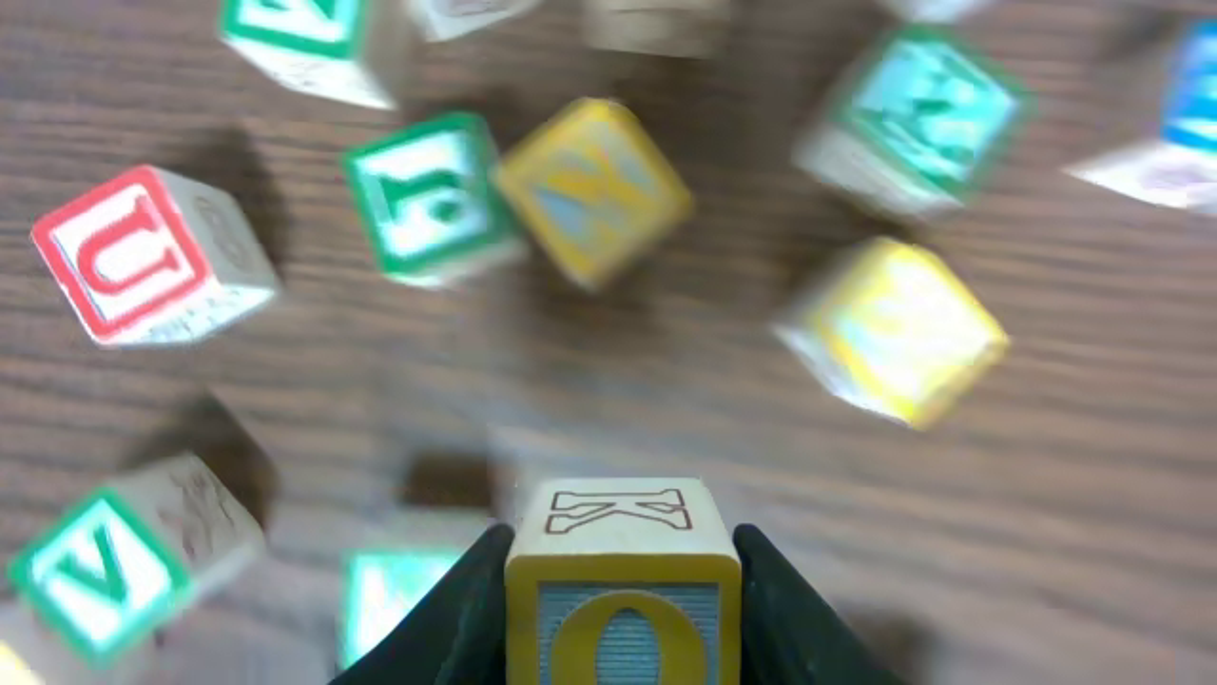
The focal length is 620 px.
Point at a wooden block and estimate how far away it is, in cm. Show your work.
Location: (149, 248)
Edges: (112, 181), (199, 337)
Span in pixels = √((199 − 112)² + (337 − 181)²) = 179 px
Actual span ≈ 4.1 cm
Depth = focal length × actual span / span in pixels = 620 × 4.1 / 179 = 14.2 cm
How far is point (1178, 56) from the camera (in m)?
0.148
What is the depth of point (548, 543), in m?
0.082
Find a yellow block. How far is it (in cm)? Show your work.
Location: (594, 189)
Edges: (544, 127), (643, 250)
Span in pixels = √((643 − 544)² + (250 − 127)²) = 158 px
Actual span ≈ 3.4 cm
Depth = focal length × actual span / span in pixels = 620 × 3.4 / 158 = 13.3 cm
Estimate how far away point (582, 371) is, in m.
0.167
